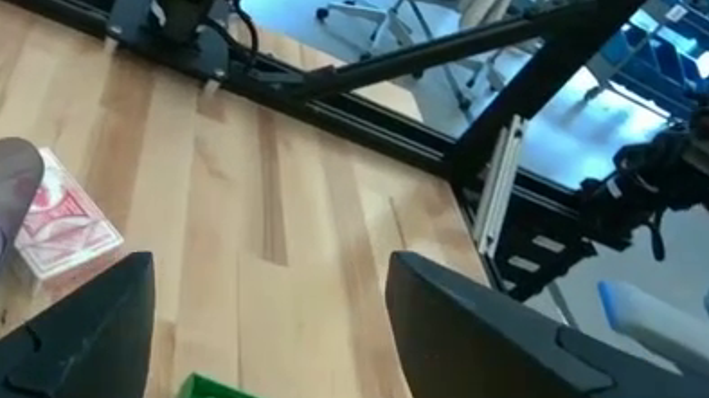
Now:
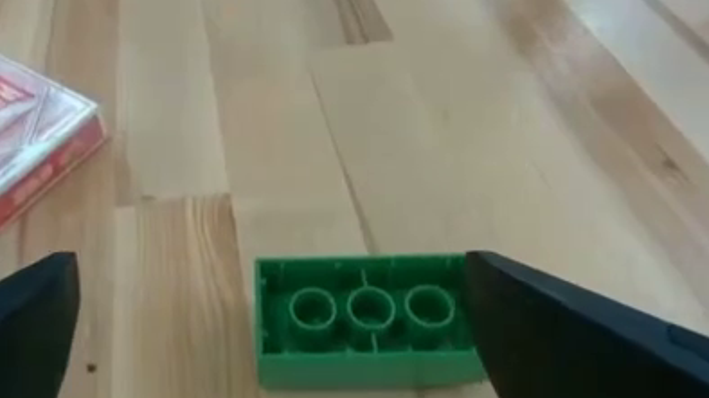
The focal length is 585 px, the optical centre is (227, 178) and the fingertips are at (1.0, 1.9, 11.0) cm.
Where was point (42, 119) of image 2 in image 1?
[91, 236]
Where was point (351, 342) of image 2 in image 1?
out of view
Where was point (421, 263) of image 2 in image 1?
out of view
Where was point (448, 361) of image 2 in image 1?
out of view
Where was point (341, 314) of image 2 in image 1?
out of view
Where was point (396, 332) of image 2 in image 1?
out of view
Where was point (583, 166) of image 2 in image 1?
[353, 383]
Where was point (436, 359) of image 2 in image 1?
out of view
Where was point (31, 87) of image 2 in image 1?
[88, 210]
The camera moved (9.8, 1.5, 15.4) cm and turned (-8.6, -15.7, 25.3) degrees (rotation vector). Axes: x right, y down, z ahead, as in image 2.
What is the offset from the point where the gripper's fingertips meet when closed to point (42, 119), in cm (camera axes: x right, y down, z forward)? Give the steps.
In image 1: (91, 236)
Lens distortion: small
Without the rotation = (91, 236) rotated by (8.6, 15.7, -25.3) degrees = (267, 166)
Parallax in x = 267 - 42 = 225 px
Pixels from centre = 267 - 227 = 40 px
Depth = (focal length · move right - pixels from centre · move ahead) / parallax = (585 · 9.8 - 40 · 15.4) / 225 = (5733 - 616) / 225 = 5117 / 225 = 22.7 cm
Right of the camera = (x - centre x) · depth / focal length = (42 - 227) · 22.7 / 585 = -7.2 cm
Down from the camera = (y - centre y) · depth / focal length = (119 - 178) · 22.7 / 585 = -2.3 cm
Offset = (right, down, depth) - fingertips = (-7.2, -2.3, 22.7) - (1.0, 1.9, 11.0) = (-8.2, -4.2, 11.7) cm
If I closed now, would that point be between the fingertips? no
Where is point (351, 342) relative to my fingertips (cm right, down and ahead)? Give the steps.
In image 1: out of view, so can't triangulate
Estimated depth ≈ 16.1 cm
Right of the camera = (x - centre x) · depth / focal length = (351 - 227) · 16.1 / 585 = 3.4 cm
Down from the camera = (y - centre y) · depth / focal length = (342 - 178) · 16.1 / 585 = 4.5 cm
Offset = (right, down, depth) - fingertips = (3.4, 4.5, 16.1) - (1.0, 1.9, 11.0) = (2.4, 2.6, 5.1) cm
If I closed now, would that point be between the fingertips? no
